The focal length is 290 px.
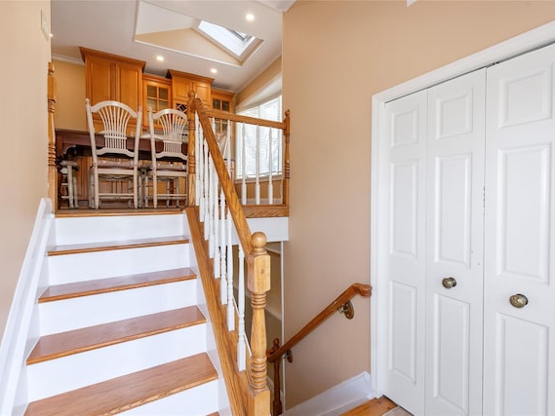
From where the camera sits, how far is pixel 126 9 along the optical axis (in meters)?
3.48

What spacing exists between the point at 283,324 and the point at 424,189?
6.83 feet

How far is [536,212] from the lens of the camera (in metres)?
1.24

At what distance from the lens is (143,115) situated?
475cm

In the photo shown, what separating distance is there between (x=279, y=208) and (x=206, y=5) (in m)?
2.16

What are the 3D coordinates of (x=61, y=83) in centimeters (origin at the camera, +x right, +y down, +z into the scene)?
(-334, -193, 456)

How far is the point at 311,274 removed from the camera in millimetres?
2574

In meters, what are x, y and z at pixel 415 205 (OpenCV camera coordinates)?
(0.81, -0.02, 1.73)

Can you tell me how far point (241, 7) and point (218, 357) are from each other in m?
3.20

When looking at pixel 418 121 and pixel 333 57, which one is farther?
pixel 333 57

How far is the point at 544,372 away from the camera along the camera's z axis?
47.8 inches

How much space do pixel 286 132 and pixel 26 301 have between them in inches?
88.1

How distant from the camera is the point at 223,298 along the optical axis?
1514 mm

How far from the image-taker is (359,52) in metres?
2.02

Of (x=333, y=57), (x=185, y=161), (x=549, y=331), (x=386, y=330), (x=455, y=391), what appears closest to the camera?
(x=549, y=331)

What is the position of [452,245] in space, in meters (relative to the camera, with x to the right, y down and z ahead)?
(0.92, 0.20, 1.56)

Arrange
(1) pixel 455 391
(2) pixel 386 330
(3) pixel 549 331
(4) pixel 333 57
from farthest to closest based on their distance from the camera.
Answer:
(4) pixel 333 57, (2) pixel 386 330, (1) pixel 455 391, (3) pixel 549 331

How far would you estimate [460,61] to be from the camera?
1.45 m

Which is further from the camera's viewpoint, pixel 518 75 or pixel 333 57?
pixel 333 57

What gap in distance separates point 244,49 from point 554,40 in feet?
13.8

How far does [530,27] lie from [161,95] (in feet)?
16.7

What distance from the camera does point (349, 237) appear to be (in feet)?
7.00

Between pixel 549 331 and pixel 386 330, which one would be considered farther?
pixel 386 330
